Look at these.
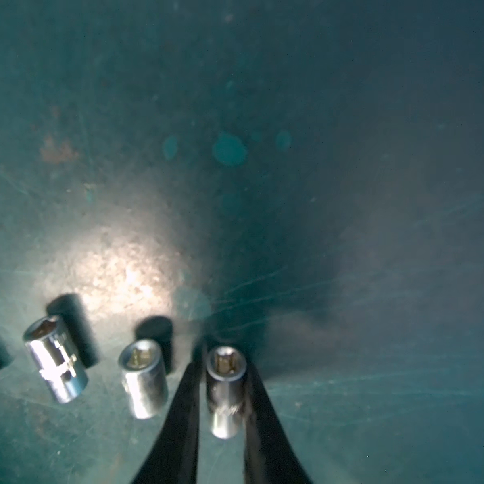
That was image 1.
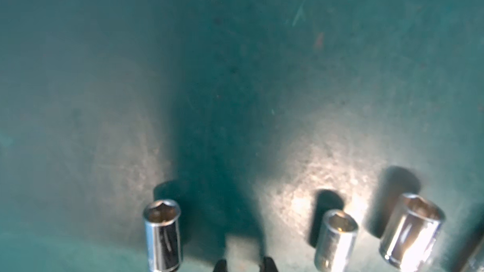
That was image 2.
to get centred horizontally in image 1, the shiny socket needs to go right.
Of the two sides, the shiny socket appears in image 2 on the right.
